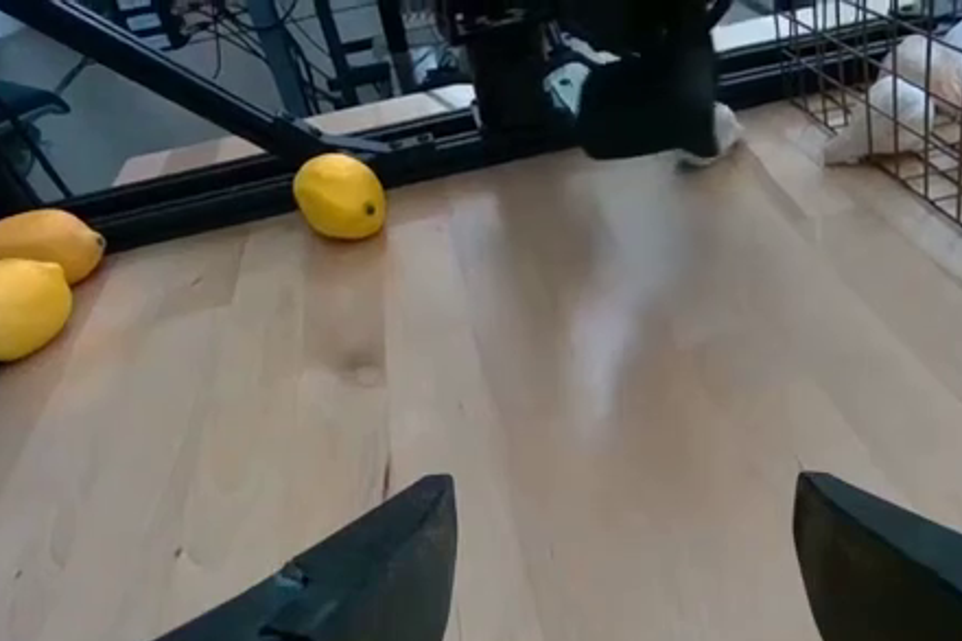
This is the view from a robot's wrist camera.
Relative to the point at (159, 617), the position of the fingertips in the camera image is higher.
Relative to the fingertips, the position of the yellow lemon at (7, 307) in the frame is higher.
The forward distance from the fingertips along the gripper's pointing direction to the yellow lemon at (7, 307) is 29.1cm.
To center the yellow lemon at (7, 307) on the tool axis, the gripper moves 31.7cm left and 3.8cm down.
